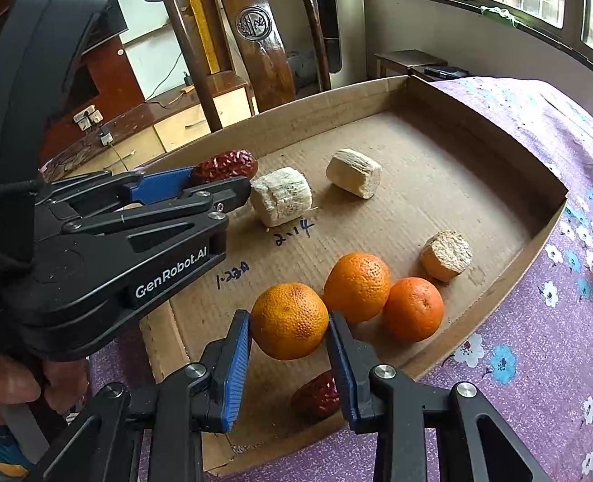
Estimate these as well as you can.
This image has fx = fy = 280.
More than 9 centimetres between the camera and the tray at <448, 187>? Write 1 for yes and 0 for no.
1
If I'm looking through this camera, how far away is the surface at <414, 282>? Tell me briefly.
I'd estimate 12.8 centimetres.
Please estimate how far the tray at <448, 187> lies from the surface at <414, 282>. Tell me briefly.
Around 11.0 centimetres, point to point.
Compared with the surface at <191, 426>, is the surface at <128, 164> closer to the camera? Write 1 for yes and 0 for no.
0
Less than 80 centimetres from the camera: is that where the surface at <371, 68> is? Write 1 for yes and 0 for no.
0
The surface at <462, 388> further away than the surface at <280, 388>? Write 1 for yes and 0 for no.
0
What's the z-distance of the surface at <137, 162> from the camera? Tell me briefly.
Looks like 140.6 centimetres.
